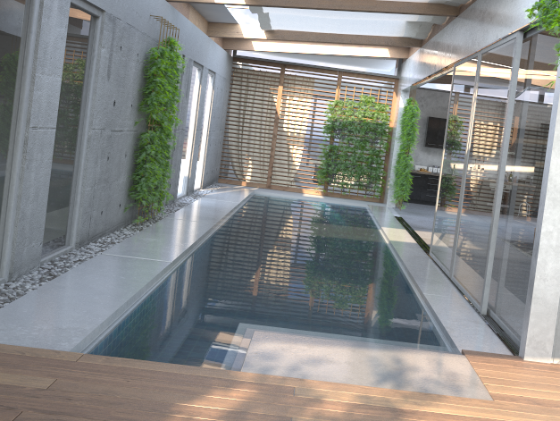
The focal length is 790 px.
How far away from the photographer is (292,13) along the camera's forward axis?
1255cm

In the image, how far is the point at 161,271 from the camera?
7.84 meters

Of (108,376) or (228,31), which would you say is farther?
(228,31)

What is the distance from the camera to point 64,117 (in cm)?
766

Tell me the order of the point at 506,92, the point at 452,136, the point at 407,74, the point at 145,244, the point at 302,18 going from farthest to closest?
the point at 407,74 → the point at 302,18 → the point at 452,136 → the point at 145,244 → the point at 506,92

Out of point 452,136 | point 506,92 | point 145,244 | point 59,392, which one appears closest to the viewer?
point 59,392

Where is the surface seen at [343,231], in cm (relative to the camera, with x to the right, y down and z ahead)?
(107, 34, 1333)

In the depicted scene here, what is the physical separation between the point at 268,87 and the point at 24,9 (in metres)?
13.6

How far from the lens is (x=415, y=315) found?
750cm

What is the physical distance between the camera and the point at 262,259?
9597 millimetres

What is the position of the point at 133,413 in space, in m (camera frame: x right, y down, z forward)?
(-0.73, 1.01, 4.12)

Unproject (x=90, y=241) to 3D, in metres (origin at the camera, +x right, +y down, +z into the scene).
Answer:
(-2.06, 0.33, 8.91)

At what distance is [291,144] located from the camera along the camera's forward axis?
19.4 m

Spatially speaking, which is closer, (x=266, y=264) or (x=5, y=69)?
(x=5, y=69)

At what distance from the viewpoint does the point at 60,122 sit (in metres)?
7.55

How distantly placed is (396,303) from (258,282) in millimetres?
1414

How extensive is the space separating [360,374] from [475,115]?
4653 mm

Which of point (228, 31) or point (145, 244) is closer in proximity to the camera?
point (145, 244)

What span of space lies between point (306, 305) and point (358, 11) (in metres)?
5.39

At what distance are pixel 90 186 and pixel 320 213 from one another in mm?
7722

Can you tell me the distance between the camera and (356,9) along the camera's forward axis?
1111cm

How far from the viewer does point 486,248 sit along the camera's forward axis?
25.1 feet

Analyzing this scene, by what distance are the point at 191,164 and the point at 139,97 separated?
16.3ft
